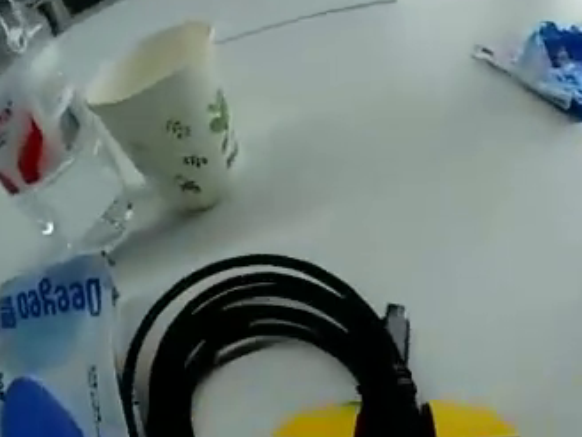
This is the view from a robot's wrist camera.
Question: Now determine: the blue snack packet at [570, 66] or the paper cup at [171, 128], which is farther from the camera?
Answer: the blue snack packet

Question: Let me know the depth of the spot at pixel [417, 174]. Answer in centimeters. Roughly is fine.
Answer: 18 cm

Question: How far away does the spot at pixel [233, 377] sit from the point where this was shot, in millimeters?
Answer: 139 mm

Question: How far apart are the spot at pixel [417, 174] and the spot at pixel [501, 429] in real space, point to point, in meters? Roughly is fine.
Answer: 0.13 m

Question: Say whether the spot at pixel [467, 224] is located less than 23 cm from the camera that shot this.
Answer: yes

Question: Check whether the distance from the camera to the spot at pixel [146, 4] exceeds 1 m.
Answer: no

